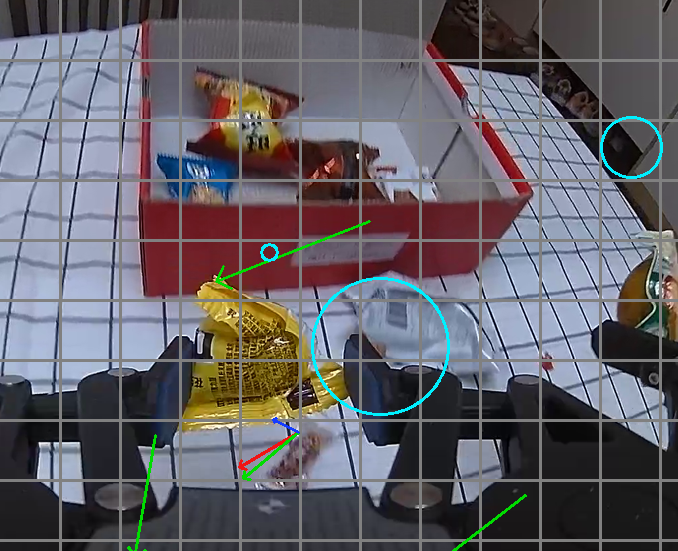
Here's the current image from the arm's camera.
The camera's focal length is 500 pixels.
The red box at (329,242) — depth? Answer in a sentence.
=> The red box at (329,242) lies at roughly 33.4 cm from the camera.
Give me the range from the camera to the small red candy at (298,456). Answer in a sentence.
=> The small red candy at (298,456) sits 30.0 cm from the camera.
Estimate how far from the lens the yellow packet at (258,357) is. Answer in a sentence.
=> From the lens, the yellow packet at (258,357) is about 13.9 cm away.
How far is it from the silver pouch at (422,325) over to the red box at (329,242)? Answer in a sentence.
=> The direct distance between the silver pouch at (422,325) and the red box at (329,242) works out to 9.5 cm.
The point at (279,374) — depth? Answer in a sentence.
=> The depth of the point at (279,374) is 14.0 cm.
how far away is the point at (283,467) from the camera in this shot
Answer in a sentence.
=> Judging by eye, the point at (283,467) is 29.6 cm from the camera.
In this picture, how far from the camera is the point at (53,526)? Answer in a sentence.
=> Measured from the camera, the point at (53,526) is 5.0 cm away.
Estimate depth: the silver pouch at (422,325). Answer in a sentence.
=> The range from the camera to the silver pouch at (422,325) is 36.7 cm.
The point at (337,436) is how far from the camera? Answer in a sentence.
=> The camera is separated from the point at (337,436) by 32.7 cm.
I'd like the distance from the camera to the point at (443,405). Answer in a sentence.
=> The camera sees the point at (443,405) at a depth of 9.2 cm.
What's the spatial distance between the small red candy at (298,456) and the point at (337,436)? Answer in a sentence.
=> The small red candy at (298,456) and the point at (337,436) are 3.7 cm apart.
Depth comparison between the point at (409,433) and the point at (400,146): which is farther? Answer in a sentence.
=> Ranking the point at (409,433) and the point at (400,146) by depth, the farther comes out as the point at (400,146).
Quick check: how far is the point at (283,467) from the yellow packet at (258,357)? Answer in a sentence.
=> As the crow flies, the point at (283,467) to the yellow packet at (258,357) is 18.4 cm.
